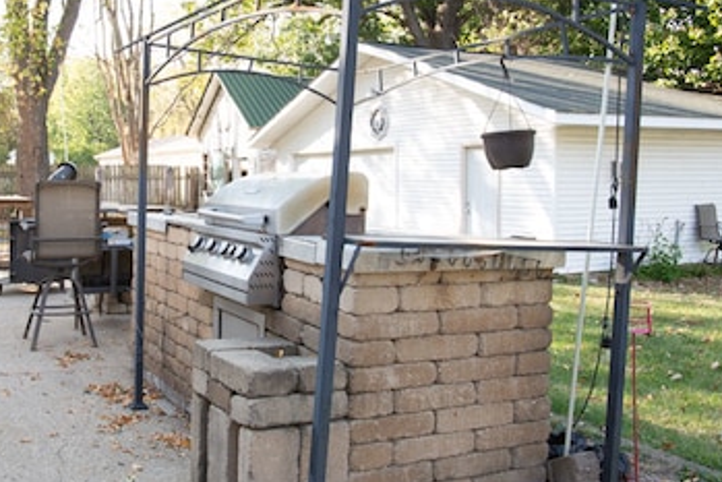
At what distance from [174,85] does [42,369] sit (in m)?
35.6

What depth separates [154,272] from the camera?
5244 millimetres

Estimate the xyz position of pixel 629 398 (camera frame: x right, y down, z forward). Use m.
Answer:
(1.72, 1.02, 5.63)

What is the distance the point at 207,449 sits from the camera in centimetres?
328

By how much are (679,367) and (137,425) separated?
4.21 metres

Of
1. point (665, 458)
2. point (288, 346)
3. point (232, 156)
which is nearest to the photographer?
point (288, 346)

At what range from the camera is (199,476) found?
11.0 feet

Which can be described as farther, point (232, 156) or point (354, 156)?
point (232, 156)

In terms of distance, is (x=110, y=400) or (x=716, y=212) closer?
(x=110, y=400)

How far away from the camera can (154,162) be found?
26.6 meters

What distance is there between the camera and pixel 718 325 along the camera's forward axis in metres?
8.48

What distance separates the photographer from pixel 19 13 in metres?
13.7

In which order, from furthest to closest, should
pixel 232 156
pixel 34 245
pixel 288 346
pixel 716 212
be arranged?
pixel 232 156
pixel 716 212
pixel 34 245
pixel 288 346

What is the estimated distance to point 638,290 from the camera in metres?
10.9

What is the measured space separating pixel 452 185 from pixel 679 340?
5.27 meters

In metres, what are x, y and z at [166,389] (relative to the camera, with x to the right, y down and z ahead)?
(-1.22, 0.93, 5.01)

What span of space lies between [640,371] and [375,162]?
819 cm

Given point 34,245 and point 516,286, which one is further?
point 34,245

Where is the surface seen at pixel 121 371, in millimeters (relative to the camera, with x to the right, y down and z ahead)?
(-1715, 933, 5685)

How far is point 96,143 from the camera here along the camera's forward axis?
5299 cm

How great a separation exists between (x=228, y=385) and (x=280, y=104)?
19913 millimetres

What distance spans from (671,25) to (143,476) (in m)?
16.5

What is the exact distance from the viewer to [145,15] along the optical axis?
25734mm
